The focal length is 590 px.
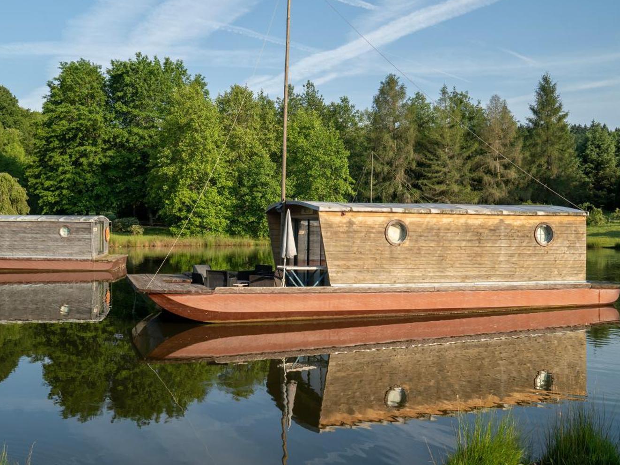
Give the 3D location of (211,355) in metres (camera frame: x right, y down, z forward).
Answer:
(-1.93, 2.39, 11.35)

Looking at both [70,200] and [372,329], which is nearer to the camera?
[372,329]

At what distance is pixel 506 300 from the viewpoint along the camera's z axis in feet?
53.5

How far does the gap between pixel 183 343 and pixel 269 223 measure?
5.43 meters

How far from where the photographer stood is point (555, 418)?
7.70 m

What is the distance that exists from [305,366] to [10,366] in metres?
5.44

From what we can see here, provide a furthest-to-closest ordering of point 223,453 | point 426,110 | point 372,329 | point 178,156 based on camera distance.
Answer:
point 426,110 → point 178,156 → point 372,329 → point 223,453

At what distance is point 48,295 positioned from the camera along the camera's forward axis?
18309mm

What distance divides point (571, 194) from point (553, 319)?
4361cm

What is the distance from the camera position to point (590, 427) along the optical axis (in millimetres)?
6673

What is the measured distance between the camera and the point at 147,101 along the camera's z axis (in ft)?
151

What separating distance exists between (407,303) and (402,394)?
614 centimetres

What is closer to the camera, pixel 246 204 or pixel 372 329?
pixel 372 329

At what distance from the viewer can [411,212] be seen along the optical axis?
50.6 feet

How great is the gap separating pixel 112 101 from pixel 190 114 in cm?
984

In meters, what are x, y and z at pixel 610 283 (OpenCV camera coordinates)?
(8.66, 1.46, 18.04)

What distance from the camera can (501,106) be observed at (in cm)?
5716

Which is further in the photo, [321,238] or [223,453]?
[321,238]

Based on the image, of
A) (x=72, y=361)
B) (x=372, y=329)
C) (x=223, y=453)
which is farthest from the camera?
(x=372, y=329)

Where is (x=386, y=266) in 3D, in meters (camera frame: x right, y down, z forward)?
(1.92, 0.86, 15.31)

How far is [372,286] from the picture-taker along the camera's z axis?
49.1 ft

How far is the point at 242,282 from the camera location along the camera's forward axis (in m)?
14.7

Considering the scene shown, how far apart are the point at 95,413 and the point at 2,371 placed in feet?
10.3
